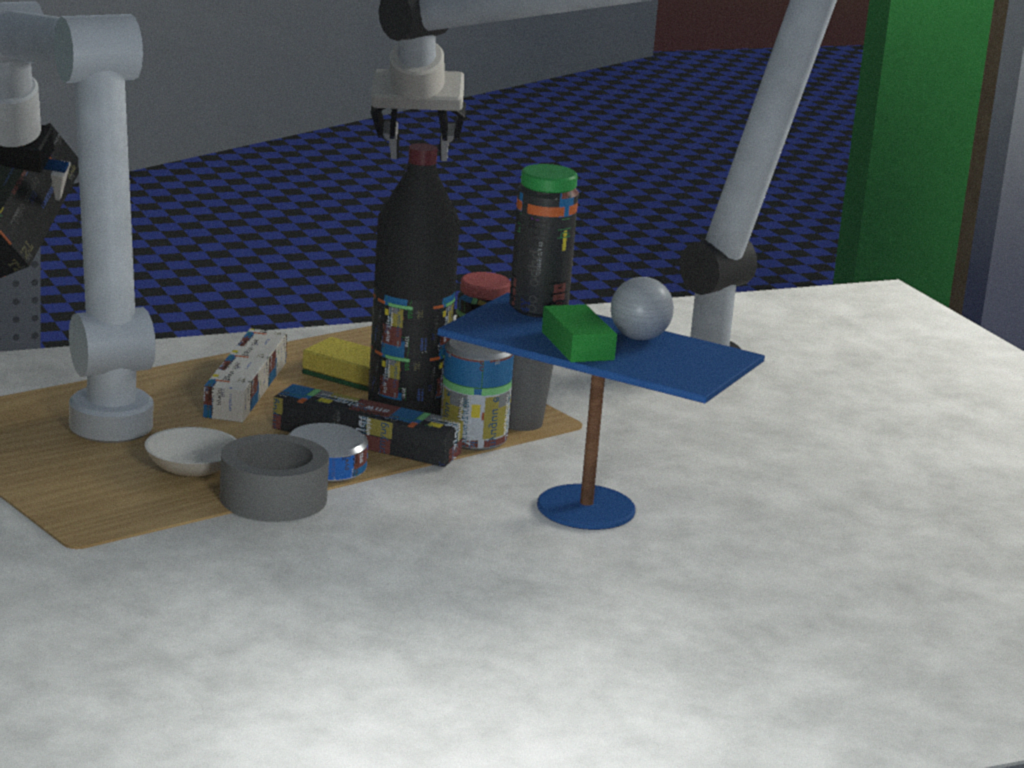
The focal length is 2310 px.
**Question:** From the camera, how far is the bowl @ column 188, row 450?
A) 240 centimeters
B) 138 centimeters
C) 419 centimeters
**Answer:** A

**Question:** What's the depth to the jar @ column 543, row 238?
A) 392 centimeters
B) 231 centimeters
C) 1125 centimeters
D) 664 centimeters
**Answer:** B

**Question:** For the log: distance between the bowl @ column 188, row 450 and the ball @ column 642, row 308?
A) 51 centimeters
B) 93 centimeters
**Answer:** A

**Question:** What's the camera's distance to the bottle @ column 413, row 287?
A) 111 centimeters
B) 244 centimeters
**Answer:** B

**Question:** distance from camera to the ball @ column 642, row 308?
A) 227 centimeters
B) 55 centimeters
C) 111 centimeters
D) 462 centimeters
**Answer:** A

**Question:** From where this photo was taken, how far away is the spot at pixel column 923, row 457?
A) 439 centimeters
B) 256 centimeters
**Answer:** B

